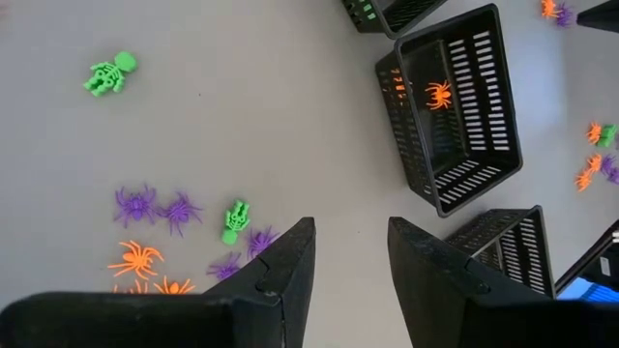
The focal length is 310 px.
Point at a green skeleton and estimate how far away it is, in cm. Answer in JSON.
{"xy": [108, 78], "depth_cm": 20.1}
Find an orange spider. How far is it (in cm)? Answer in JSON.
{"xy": [441, 93], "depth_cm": 31.9}
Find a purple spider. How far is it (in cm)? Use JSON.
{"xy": [136, 204], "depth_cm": 22.5}
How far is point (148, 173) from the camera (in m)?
0.225
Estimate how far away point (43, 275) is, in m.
0.208
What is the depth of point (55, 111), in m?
0.198
